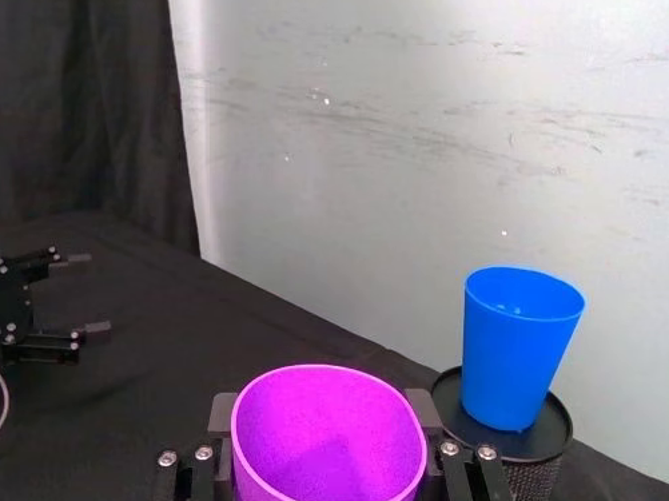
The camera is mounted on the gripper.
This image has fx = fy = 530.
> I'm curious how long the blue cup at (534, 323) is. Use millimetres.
Roughly 95 mm
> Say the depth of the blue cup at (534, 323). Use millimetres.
Roughly 266 mm
